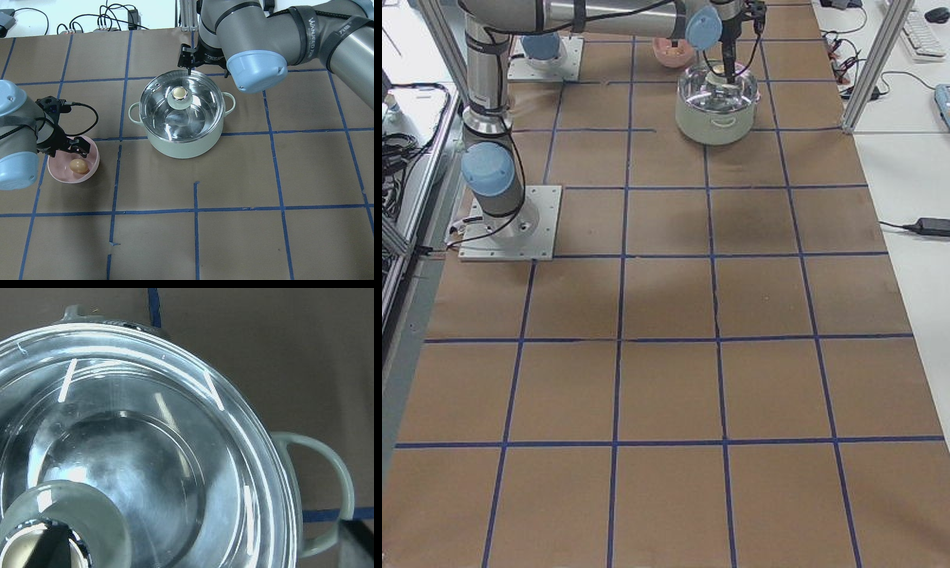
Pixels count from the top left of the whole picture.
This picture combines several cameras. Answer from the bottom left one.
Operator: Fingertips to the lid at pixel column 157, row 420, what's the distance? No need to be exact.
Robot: 18 cm.
